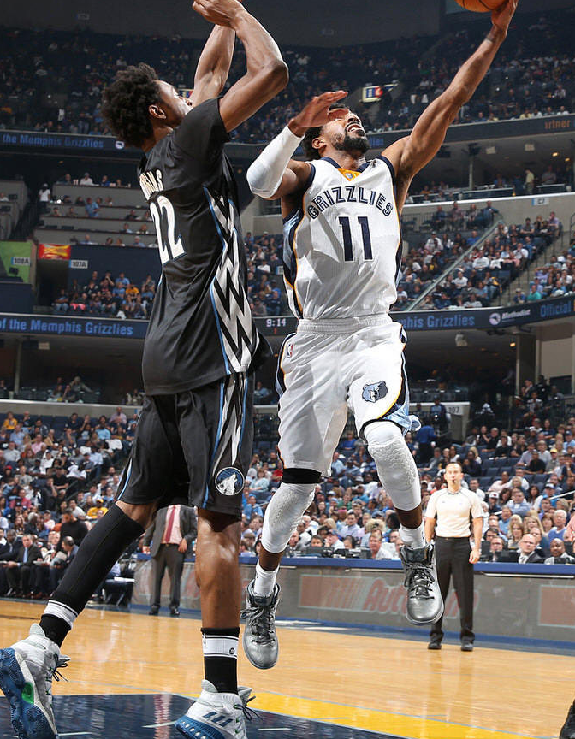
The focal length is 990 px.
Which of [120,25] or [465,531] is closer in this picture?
[465,531]

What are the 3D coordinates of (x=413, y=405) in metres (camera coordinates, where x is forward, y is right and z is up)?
(26.02, 3.30, -0.95)

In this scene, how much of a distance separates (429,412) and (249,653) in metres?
20.8

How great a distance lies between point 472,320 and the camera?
27.3 meters

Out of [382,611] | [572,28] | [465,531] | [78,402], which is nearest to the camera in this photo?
[465,531]

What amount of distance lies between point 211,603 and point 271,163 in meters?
1.88

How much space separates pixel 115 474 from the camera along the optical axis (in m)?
25.2

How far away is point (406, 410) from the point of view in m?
4.49

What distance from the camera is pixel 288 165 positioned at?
4771 mm

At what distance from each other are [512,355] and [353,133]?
2719cm

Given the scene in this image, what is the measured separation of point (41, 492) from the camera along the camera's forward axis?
911 inches

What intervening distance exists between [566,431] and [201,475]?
739 inches

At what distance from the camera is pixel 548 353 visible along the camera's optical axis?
2832 cm

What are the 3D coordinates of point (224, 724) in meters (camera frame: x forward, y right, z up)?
(3.10, -0.20, -1.10)

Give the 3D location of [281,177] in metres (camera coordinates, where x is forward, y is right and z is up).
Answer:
(4.47, -0.03, 0.87)

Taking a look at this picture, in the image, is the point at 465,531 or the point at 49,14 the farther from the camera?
the point at 49,14

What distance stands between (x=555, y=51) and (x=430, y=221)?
384 inches

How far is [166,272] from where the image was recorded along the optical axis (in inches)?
143

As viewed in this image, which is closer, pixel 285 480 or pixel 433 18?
pixel 285 480

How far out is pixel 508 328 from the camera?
2771 centimetres

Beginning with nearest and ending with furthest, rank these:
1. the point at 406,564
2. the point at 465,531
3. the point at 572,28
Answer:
the point at 406,564 < the point at 465,531 < the point at 572,28

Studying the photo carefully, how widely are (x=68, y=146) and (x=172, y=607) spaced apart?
2608 centimetres

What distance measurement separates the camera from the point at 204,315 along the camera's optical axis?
3502 mm
